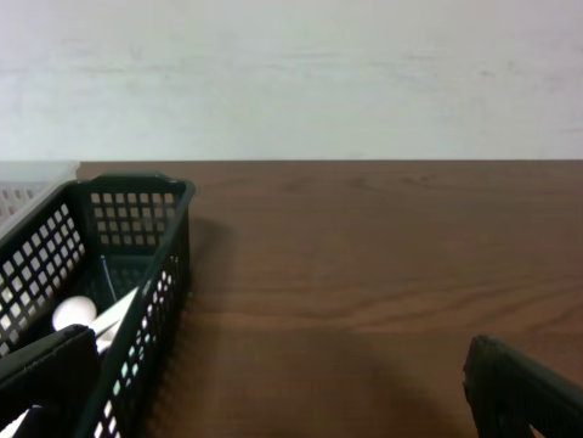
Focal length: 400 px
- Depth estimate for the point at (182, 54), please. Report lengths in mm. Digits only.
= 524
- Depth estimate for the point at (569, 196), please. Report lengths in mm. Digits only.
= 515
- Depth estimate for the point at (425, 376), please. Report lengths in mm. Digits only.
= 286
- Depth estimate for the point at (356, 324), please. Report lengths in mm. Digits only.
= 329
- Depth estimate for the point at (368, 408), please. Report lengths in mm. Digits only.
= 265
